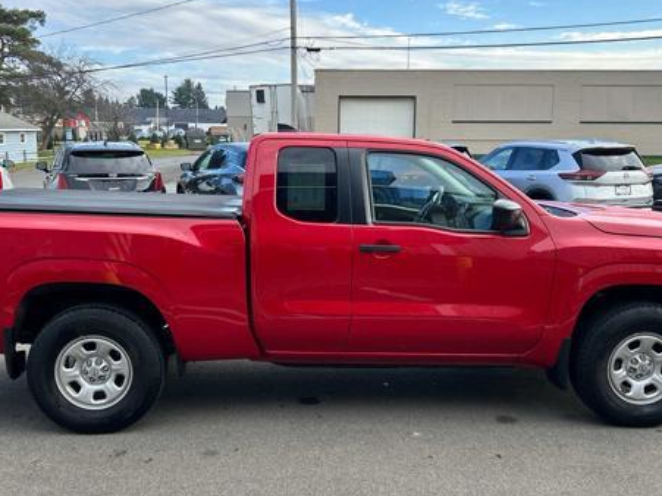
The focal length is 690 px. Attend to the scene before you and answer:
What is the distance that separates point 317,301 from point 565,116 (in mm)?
36748

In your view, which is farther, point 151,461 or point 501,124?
point 501,124

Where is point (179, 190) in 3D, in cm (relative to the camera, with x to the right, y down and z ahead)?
(-360, -138, 1633)

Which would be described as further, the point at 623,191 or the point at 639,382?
the point at 623,191

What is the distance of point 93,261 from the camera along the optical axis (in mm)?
3999

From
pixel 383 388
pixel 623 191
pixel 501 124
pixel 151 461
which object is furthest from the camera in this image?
pixel 501 124

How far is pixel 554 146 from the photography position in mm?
12105

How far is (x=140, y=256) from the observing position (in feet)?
13.2

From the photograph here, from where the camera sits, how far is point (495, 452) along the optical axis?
397 cm

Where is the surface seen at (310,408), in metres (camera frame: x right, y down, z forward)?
(-0.14, 1.08, 4.61)

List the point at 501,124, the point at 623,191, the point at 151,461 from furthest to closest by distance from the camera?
1. the point at 501,124
2. the point at 623,191
3. the point at 151,461

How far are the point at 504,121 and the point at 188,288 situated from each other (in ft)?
119

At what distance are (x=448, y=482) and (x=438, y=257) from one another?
4.14 ft

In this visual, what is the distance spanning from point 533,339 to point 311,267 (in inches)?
56.1

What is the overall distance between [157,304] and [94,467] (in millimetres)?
961

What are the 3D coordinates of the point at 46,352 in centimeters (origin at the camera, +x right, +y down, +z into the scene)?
(-168, 62, 405)

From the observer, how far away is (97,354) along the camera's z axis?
163 inches

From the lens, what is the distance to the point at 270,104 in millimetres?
42409

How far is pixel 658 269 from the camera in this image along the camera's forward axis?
4149mm

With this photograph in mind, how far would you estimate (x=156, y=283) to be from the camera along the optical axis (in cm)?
405

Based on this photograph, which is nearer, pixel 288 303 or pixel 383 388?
pixel 288 303

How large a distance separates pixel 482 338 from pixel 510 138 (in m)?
35.8

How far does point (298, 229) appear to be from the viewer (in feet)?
13.4
